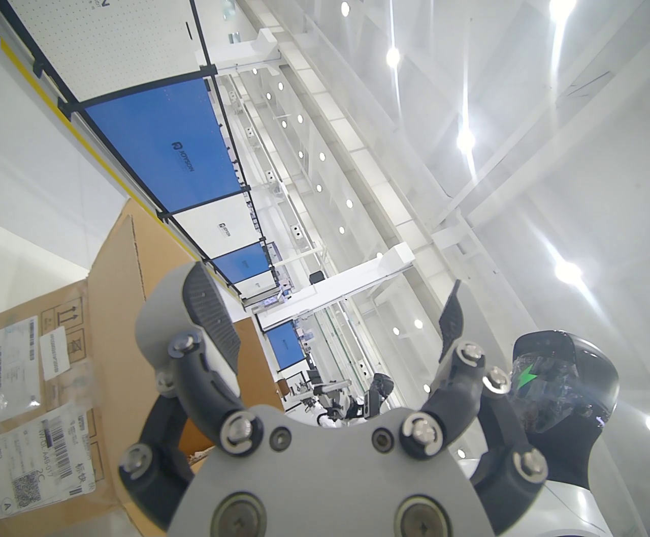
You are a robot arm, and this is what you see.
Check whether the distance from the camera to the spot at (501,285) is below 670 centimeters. Yes.
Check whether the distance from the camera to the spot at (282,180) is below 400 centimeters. No.
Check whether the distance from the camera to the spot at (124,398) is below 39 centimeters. Yes.
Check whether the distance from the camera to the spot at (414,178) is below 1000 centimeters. Yes.
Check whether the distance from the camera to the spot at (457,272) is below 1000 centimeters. Yes.
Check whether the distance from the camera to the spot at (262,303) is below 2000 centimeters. Yes.
